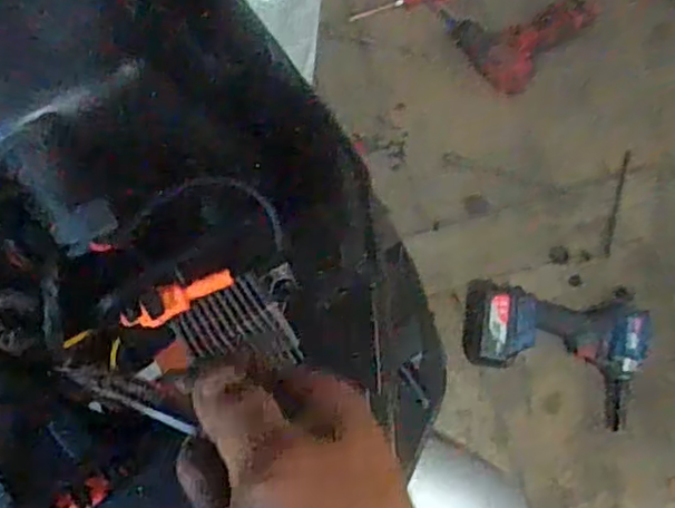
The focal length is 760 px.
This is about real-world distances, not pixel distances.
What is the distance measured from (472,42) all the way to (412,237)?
312 millimetres

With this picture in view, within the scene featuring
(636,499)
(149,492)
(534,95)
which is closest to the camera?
(149,492)

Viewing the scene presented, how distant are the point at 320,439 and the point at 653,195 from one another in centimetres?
98.2

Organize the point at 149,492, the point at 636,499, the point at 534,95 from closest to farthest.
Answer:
the point at 149,492, the point at 636,499, the point at 534,95

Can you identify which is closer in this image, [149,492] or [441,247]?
[149,492]

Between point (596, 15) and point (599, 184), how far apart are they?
25.7 cm

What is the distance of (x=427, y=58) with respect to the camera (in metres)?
1.18

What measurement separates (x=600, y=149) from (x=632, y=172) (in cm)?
5.7

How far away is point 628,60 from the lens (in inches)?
44.86

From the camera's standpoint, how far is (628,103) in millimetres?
1136

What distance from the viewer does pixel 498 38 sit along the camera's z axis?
115.5cm

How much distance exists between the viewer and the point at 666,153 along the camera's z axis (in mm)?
1114

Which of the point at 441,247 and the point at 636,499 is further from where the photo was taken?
the point at 441,247

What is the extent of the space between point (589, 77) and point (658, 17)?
128 mm

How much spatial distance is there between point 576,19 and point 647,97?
0.16 meters

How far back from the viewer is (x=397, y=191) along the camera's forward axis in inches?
47.11

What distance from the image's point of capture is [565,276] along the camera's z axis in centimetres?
113.8

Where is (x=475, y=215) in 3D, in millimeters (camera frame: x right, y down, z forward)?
(209, -58, 1151)

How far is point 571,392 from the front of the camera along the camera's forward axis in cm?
108.3

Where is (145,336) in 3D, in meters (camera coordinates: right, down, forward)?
(-0.084, 0.036, 0.330)

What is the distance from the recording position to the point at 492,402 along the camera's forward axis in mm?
1079

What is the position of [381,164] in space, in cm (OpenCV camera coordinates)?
(6.8, -13.9, 117.1)
